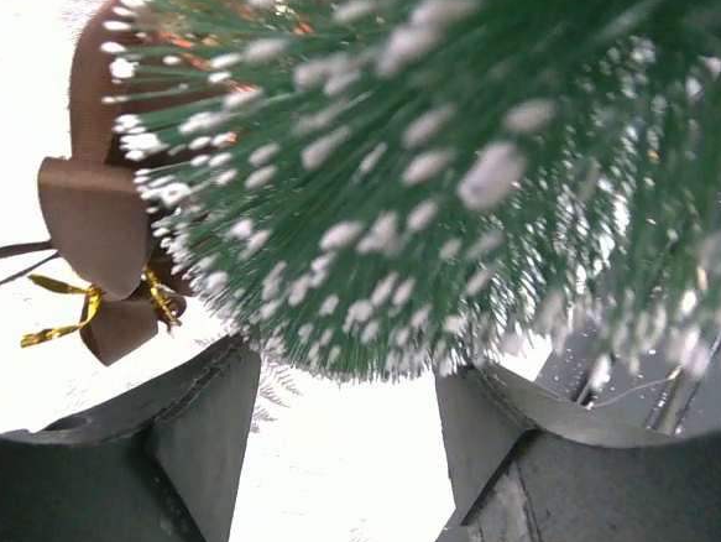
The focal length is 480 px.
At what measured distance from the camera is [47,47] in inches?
16.60

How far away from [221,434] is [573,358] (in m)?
0.328

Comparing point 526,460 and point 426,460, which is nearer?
point 526,460

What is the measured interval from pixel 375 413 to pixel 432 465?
0.054 meters

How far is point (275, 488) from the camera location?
13.30 inches

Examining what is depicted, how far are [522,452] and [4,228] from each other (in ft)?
1.442

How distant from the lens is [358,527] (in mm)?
333

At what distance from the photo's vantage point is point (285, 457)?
34.3 cm

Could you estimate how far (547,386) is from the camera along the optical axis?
36.6cm

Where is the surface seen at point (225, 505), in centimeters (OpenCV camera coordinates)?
(-3.2, 5.5, 11.2)

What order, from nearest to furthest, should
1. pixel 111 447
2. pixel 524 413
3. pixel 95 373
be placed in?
1. pixel 111 447
2. pixel 524 413
3. pixel 95 373

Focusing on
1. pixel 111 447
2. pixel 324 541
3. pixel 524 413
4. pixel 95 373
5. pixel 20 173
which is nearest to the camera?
pixel 111 447

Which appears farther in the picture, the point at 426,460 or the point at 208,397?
the point at 426,460

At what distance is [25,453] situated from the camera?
43 mm

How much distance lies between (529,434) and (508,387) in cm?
2.3

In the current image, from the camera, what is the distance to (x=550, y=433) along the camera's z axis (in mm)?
69

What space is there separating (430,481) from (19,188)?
39.9 centimetres

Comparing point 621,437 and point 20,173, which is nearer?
point 621,437

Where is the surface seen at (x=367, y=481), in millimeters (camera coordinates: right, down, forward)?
(5, 150, 341)

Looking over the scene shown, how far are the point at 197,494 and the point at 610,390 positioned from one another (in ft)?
1.163

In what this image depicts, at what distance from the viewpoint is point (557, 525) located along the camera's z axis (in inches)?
2.51

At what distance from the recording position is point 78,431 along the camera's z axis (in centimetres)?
6.6

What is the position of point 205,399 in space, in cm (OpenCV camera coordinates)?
(-3.1, 2.5, 9.5)
